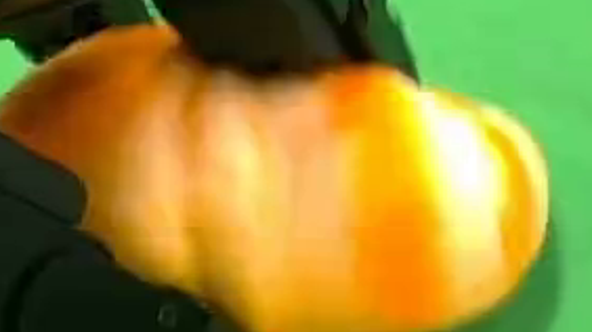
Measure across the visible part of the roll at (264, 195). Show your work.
Physical size ≈ 3.8 cm
Opposite edges: (240, 327), (286, 77)
Size in pixels = √((286 - 240)² + (327 - 77)²) = 254 px
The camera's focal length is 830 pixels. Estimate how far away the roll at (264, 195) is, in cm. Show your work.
Depth = focal length × physical size / size in pixels = 830 × 3.8 / 254 = 12.4 cm
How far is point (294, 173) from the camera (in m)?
0.121
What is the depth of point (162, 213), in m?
0.120
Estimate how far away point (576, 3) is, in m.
0.229
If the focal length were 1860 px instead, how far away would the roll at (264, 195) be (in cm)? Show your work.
Depth = focal length × physical size / size in pixels = 1860 × 3.8 / 254 = 27.8 cm
